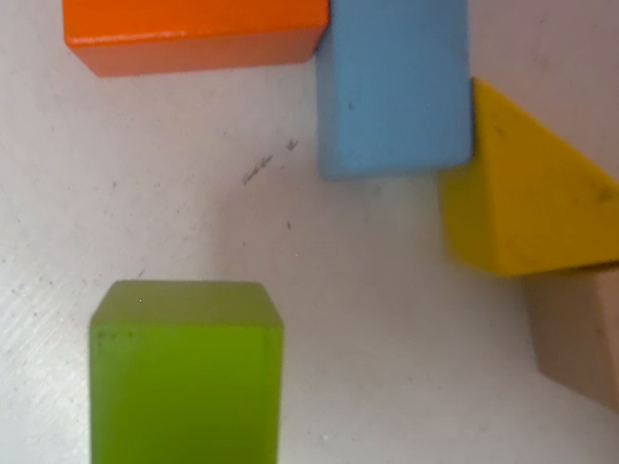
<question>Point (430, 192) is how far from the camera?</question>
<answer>15.6 cm</answer>
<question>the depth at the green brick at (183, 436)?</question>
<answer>7.5 cm</answer>
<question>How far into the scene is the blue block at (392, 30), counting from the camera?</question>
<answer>12.5 cm</answer>
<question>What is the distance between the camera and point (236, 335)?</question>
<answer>7.5 cm</answer>
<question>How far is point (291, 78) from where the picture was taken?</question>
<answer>14.9 cm</answer>
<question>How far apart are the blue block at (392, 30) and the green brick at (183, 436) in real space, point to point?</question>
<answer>9.2 cm</answer>
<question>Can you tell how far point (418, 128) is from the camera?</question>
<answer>12.6 cm</answer>
